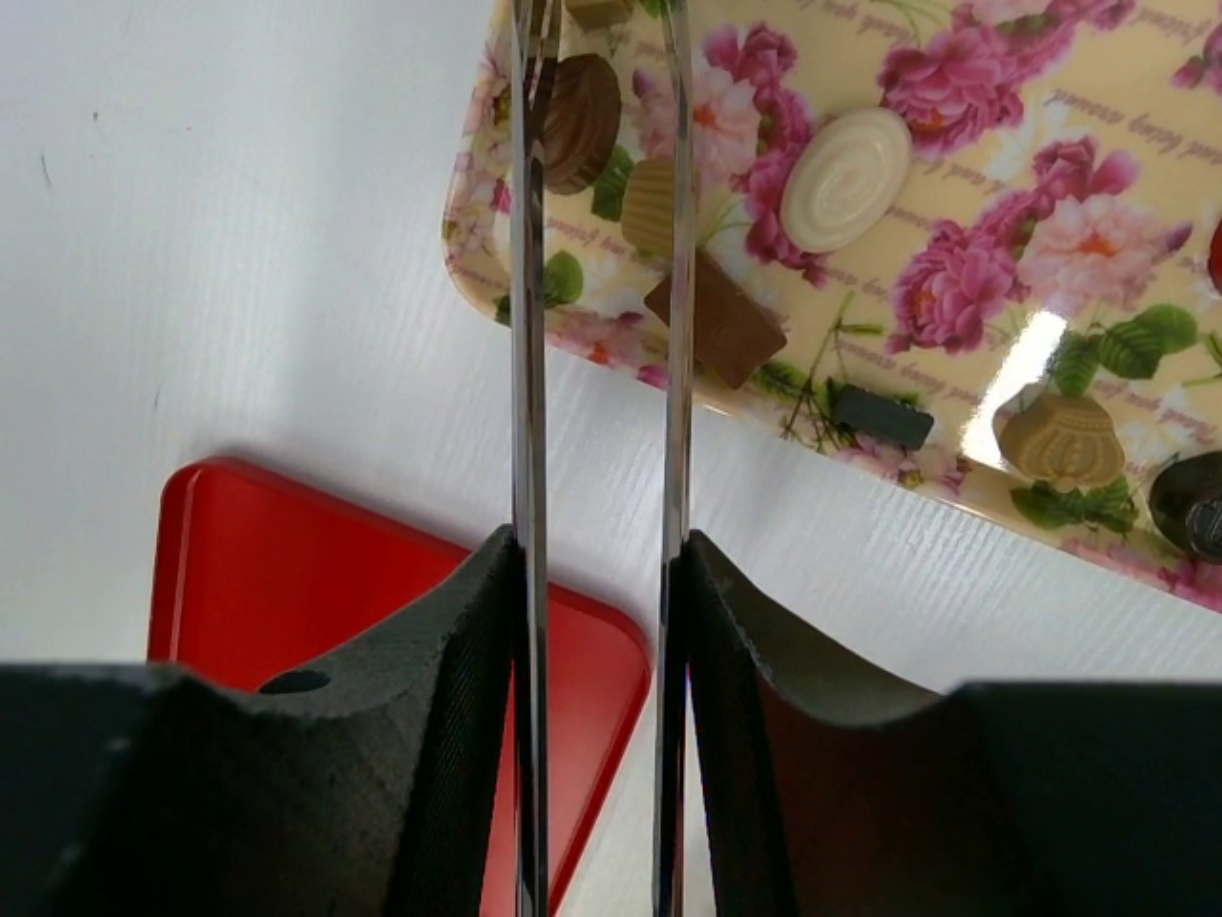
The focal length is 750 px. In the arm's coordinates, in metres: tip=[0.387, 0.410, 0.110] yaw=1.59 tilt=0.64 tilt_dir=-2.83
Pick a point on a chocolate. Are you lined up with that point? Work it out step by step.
Chocolate: pixel (583, 113)
Where the gripper would land, going straight down: (665, 442)
Error right in the picture ≈ -0.021 m
Error up in the picture ≈ 0.092 m
Picture right, in the arm's axes = (cos(yaw), sin(yaw)) = (cos(1.59), sin(1.59)) = (-0.019, 1.000)
Picture up, in the arm's axes = (-sin(yaw), cos(yaw)) = (-1.000, -0.019)
Move = error right * picture right + error up * picture up = -0.021 * (-0.019, 1.000) + 0.092 * (-1.000, -0.019) = (-0.092, -0.023) m
Goal = tip + move = (0.387, 0.410) + (-0.092, -0.023) = (0.295, 0.387) m
Distance to move = sqrt((-0.092)^2 + (-0.023)^2) = 0.095 m
Lined up (within 0.02 m)? 0.095 >= 0.02, so no
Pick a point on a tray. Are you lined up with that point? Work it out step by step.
Tray: pixel (1037, 256)
Where the gripper would land, going straight down: (665, 442)
Error right in the picture ≈ 0.097 m
Error up in the picture ≈ 0.057 m
Picture right, in the arm's axes = (cos(yaw), sin(yaw)) = (cos(1.59), sin(1.59)) = (-0.019, 1.000)
Picture up, in the arm's axes = (-sin(yaw), cos(yaw)) = (-1.000, -0.019)
Move = error right * picture right + error up * picture up = 0.097 * (-0.019, 1.000) + 0.057 * (-1.000, -0.019) = (-0.059, 0.096) m
Goal = tip + move = (0.387, 0.410) + (-0.059, 0.096) = (0.328, 0.506) m
Distance to move = sqrt((-0.059)^2 + 0.096^2) = 0.113 m
Lined up (within 0.02 m)? 0.113 >= 0.02, so no
